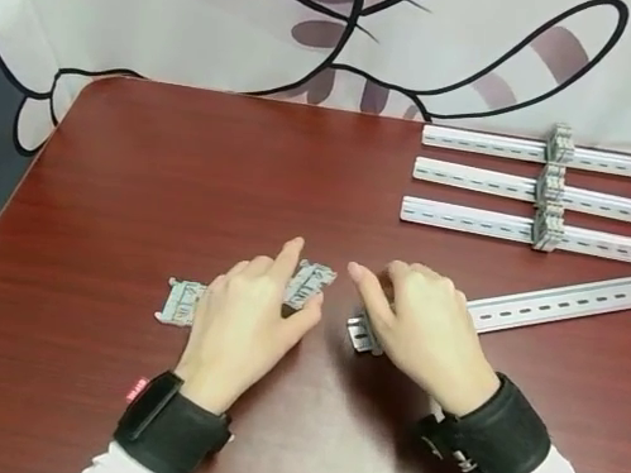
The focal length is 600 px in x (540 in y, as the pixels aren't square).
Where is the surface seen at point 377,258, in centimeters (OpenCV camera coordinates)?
(6.2, 2.5, 61.1)

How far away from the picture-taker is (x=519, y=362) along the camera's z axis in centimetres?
54.3

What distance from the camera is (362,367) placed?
0.531 metres

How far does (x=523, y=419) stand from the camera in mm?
385

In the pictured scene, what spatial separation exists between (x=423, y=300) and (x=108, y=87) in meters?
0.525

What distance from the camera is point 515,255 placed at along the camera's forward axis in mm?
623

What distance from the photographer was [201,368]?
398 mm

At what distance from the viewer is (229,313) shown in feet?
1.382

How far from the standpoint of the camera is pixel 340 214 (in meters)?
0.639

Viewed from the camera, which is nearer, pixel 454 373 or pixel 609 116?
pixel 454 373

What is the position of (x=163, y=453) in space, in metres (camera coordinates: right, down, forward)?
(-0.096, 0.151, 0.375)

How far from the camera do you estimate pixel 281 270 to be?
45.2cm

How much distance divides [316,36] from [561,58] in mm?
255

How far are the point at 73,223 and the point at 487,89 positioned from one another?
472 millimetres

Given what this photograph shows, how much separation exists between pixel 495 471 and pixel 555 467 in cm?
3.9

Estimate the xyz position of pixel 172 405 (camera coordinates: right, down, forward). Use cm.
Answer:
(-9.0, 11.8, 37.7)

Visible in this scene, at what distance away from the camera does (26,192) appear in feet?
2.043

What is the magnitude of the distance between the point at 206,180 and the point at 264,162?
7.1 cm

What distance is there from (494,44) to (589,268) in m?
0.270
